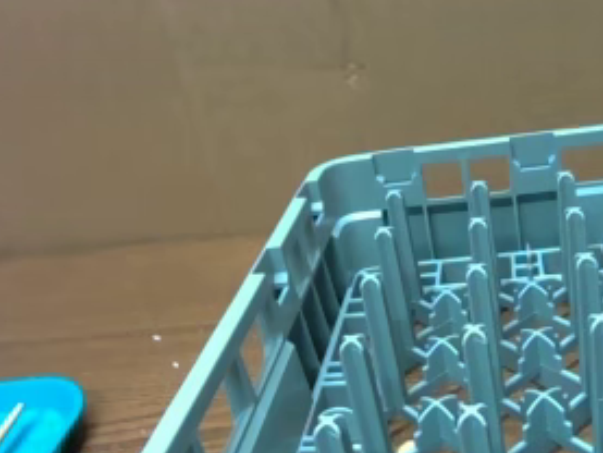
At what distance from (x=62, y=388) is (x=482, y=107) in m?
0.373

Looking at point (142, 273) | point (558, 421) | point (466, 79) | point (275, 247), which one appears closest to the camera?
point (558, 421)

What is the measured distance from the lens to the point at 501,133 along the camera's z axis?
58.1 cm

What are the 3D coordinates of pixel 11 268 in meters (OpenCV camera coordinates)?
(-0.273, 0.042, 0.742)

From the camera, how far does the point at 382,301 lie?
34.3 cm

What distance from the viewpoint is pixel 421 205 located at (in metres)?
0.480

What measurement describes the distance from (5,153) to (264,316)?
464mm

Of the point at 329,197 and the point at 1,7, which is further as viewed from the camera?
the point at 1,7

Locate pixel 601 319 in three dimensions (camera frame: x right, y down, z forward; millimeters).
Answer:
(120, 37, 267)

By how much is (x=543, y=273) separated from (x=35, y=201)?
50.3 centimetres

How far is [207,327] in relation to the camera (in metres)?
0.535

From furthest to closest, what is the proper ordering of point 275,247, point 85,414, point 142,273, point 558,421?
point 142,273, point 85,414, point 275,247, point 558,421

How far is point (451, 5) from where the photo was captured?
0.550 m

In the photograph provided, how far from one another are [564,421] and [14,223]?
1.980 ft

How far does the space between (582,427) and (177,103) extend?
453mm

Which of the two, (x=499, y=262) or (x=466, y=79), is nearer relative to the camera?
(x=499, y=262)

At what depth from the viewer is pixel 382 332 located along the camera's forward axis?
13.75 inches

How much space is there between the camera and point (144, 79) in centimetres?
65.1

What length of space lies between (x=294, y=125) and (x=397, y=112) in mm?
92

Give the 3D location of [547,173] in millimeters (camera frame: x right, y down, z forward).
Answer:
(165, -36, 456)

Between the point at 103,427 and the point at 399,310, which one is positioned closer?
the point at 399,310

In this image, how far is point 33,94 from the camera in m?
0.688

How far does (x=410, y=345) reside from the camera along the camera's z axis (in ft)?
1.346
